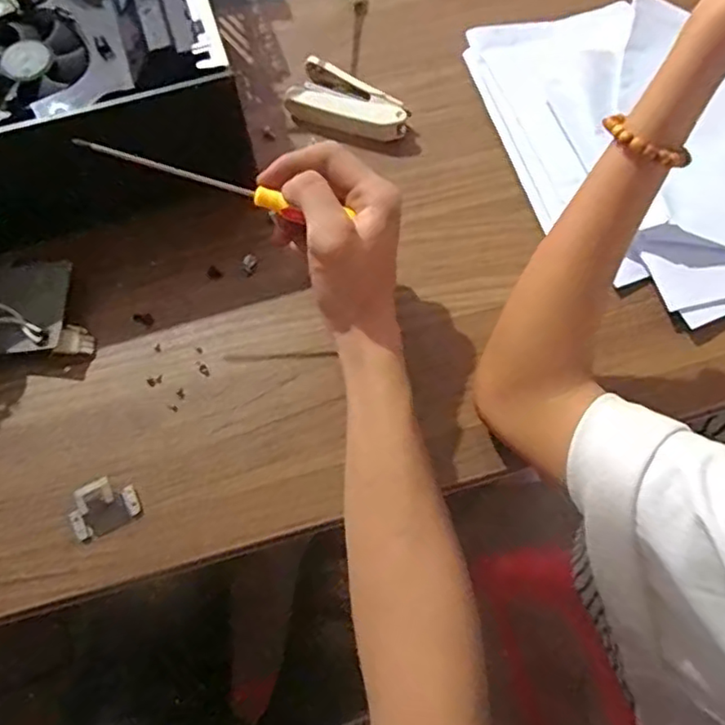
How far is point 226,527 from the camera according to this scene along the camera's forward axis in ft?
1.24

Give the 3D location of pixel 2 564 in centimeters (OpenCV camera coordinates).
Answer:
(-21.7, 12.2, 37.5)

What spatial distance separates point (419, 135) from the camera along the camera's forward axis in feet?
1.53

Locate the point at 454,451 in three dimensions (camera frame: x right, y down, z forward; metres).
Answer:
(0.058, 0.056, 0.389)

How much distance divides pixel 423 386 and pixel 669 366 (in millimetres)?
159

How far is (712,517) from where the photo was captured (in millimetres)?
265

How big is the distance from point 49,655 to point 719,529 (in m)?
0.52

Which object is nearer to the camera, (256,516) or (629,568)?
(629,568)

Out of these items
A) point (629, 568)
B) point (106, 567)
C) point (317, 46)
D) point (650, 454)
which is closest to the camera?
point (650, 454)

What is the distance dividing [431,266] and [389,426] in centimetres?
14.5

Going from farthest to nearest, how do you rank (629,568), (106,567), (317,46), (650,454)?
1. (317,46)
2. (106,567)
3. (629,568)
4. (650,454)

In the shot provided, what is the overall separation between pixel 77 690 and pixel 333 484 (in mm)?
336

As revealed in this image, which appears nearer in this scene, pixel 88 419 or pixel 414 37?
pixel 88 419

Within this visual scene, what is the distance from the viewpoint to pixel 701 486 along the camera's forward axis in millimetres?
274

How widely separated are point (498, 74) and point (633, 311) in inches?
8.19

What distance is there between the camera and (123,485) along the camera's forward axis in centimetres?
38.8

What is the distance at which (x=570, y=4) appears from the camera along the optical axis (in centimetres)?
52.2

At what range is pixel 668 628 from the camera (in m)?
0.34

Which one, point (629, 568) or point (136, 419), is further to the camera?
point (136, 419)

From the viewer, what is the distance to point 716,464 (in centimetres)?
27.7

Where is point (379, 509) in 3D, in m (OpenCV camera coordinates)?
(0.009, 0.080, 0.336)

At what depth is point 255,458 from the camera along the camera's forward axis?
39.3 centimetres

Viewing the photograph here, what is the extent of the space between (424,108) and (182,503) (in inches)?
13.40
